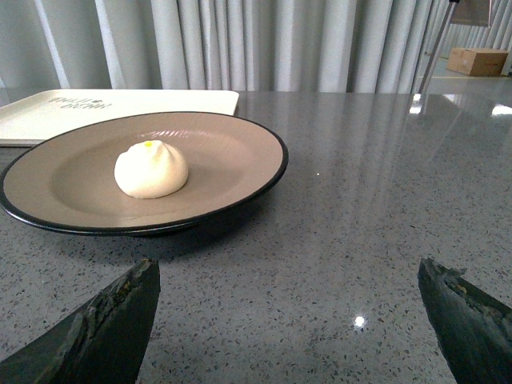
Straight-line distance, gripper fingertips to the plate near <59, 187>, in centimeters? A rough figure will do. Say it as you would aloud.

Twenty-two centimetres

